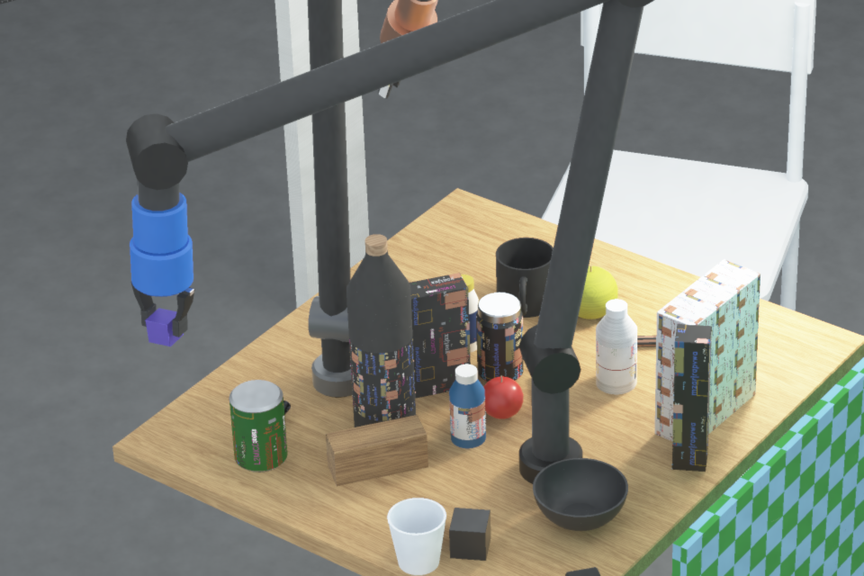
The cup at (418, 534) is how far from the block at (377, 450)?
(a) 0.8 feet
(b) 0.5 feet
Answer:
a
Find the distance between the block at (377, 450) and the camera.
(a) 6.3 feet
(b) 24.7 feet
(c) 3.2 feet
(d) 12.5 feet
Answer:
d
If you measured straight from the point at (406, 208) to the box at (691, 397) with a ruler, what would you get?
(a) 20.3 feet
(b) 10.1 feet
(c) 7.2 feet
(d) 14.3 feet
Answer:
c
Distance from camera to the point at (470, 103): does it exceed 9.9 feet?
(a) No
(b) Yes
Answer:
b
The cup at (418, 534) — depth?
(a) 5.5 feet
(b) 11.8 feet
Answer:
b
